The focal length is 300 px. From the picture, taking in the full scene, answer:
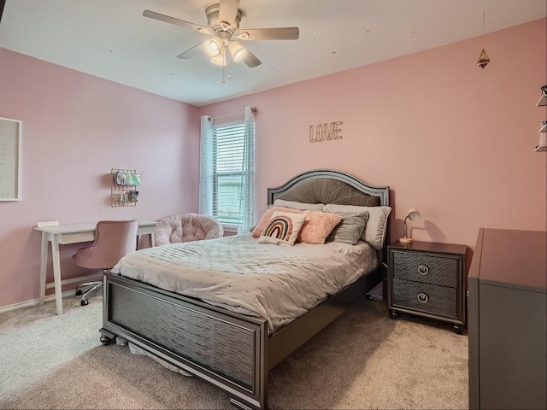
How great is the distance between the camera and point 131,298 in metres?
2.03

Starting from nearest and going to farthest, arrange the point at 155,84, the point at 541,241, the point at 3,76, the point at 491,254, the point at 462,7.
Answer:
the point at 491,254 → the point at 541,241 → the point at 462,7 → the point at 3,76 → the point at 155,84

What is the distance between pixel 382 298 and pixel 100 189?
3.41m

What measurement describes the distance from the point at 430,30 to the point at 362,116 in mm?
939

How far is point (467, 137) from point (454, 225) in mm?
772

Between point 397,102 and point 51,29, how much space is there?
313 cm

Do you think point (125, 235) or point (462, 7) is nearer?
point (462, 7)

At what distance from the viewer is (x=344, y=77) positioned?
3.26 m

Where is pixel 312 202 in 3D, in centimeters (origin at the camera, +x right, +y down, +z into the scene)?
(44, -3, 335)

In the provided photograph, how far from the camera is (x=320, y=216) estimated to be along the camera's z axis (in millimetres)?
2799

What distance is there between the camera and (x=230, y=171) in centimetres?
433

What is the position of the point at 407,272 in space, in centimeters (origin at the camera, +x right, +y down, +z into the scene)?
(114, 57, 252)

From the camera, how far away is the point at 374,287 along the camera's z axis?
9.73 ft

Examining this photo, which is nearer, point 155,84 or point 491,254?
point 491,254

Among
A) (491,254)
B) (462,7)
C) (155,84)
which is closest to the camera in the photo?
(491,254)

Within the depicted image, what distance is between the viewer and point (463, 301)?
2.29m

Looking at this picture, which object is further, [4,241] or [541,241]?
[4,241]

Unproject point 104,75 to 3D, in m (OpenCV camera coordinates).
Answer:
(-1.94, -1.49, 3.40)

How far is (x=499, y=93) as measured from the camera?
2395 millimetres

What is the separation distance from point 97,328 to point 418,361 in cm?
245

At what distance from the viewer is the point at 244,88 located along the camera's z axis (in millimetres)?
3838

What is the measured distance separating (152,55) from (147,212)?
1981mm

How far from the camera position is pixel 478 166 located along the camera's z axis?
250 cm
